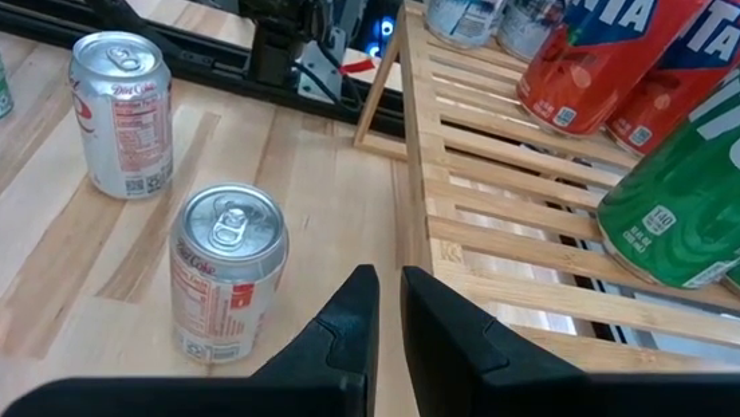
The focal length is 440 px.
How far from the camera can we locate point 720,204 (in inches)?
7.46

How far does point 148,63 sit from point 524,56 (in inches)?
11.70

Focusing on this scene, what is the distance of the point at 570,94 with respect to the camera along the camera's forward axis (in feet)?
0.937

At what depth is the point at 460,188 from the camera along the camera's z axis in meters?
0.236

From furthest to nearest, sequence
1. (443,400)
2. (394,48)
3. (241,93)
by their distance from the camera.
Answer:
(241,93) > (394,48) > (443,400)

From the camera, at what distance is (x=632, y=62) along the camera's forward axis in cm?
26.5

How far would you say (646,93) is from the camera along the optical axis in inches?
11.86

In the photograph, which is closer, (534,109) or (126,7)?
(534,109)

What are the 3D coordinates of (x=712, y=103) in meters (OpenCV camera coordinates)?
(0.148, -0.045, 0.192)

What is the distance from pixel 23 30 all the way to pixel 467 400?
582 millimetres

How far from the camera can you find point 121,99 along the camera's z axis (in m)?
0.285

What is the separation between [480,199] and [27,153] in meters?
0.371

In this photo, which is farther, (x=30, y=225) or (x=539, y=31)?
(x=539, y=31)

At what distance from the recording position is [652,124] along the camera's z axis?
0.999ft

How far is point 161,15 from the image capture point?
1.834 feet

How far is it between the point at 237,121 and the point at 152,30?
133 millimetres

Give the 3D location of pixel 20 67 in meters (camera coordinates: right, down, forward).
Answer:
(-0.347, -0.140, 0.419)

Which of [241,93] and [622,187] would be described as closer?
[622,187]

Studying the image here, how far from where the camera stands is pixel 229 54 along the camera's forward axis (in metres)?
0.518

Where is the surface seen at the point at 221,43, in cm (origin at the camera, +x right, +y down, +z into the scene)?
(-18.0, -20.0, 52.4)

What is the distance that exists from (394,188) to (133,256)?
26.4cm

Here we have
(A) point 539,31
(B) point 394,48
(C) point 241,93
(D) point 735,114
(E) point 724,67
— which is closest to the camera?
(D) point 735,114

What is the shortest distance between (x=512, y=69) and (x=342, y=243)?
21.0 centimetres
